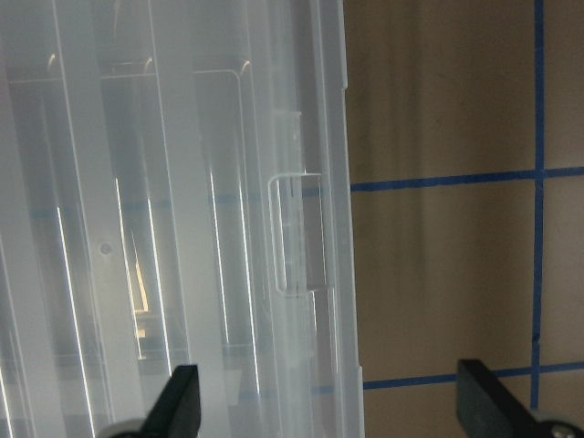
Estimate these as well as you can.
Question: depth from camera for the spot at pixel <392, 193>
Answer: 18.6 inches.

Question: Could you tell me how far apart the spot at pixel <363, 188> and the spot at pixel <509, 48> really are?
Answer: 8.4 inches.

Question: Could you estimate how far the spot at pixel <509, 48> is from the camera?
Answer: 17.8 inches.

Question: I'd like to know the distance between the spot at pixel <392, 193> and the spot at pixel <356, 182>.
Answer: 1.7 inches.

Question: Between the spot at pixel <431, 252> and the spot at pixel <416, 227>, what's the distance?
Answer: 1.3 inches.

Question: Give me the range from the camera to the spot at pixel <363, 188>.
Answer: 18.6 inches.

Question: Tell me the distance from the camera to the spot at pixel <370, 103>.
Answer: 18.0 inches.

